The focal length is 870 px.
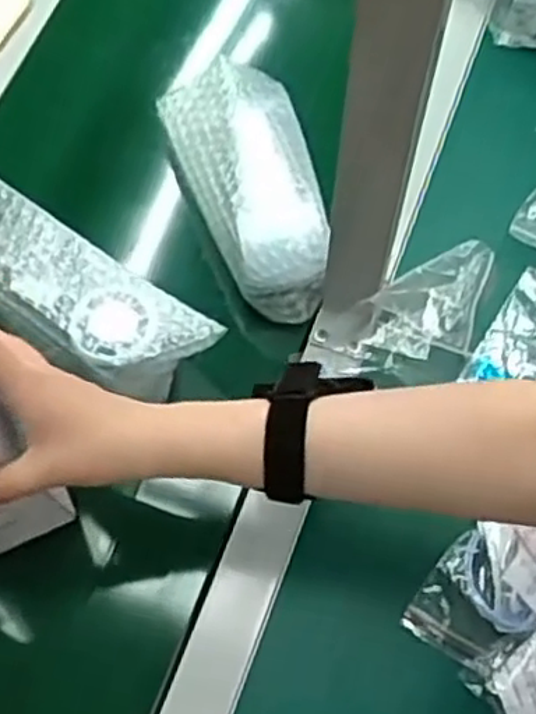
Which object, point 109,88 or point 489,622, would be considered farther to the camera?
point 109,88

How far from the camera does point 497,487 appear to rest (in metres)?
0.412

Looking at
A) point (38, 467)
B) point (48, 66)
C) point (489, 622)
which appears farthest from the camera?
point (48, 66)

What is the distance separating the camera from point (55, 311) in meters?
0.575

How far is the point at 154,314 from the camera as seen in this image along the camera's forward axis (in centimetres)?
57.1

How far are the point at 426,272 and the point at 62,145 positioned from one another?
2.272 ft

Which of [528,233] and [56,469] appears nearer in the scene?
[56,469]

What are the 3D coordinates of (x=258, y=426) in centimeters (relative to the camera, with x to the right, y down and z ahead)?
(-0.5, 3.6, 45.1)

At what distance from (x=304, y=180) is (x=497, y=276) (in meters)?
0.158

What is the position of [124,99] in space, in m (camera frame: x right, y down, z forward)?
(-0.181, -0.326, 1.138)

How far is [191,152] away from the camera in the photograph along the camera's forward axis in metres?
0.660

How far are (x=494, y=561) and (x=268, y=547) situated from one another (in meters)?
0.149

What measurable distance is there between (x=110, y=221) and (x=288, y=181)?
635 millimetres

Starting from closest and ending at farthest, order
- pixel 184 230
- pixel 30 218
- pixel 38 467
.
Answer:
1. pixel 38 467
2. pixel 30 218
3. pixel 184 230

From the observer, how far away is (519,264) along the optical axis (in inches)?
25.37

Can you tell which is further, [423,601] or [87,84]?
[87,84]

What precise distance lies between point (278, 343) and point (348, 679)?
244mm

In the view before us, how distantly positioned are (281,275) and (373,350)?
0.295 ft

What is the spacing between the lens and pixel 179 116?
67.2cm

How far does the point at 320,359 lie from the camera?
2.045 ft

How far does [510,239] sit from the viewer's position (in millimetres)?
640

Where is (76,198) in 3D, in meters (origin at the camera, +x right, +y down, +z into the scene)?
(-0.255, -0.209, 1.181)

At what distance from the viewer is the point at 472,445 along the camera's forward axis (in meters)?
0.417
